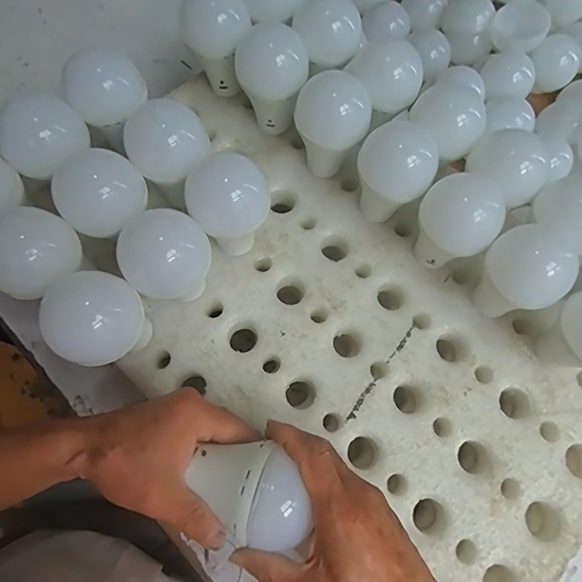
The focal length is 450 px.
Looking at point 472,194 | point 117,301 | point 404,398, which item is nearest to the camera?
point 117,301

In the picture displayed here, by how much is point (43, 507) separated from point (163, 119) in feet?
1.384

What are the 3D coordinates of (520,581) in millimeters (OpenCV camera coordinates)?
(178, 225, 338)

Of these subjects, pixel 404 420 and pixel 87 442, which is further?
pixel 404 420

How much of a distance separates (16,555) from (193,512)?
0.760 ft

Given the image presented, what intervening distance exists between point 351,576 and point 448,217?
0.264 metres

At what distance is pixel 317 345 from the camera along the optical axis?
0.390 metres

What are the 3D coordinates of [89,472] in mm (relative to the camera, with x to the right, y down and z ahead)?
(-123, 112, 278)

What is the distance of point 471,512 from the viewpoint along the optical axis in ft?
1.143

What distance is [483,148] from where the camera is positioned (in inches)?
14.95

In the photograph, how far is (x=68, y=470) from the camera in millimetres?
281

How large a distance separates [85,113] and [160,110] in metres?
0.076

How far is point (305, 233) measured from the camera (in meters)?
0.430

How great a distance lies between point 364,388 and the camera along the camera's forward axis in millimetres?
379

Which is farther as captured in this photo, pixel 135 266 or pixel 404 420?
pixel 404 420

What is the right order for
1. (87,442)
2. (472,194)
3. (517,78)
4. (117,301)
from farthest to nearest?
(517,78) → (472,194) → (117,301) → (87,442)

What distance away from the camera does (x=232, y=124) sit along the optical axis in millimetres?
470

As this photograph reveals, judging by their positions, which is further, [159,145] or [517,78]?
[517,78]

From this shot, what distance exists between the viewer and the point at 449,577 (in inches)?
13.19

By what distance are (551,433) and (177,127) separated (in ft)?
1.309

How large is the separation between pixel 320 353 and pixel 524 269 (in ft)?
0.576

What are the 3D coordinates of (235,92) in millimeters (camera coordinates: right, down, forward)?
(-58, -208, 480)

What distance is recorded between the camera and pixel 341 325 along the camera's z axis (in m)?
0.400
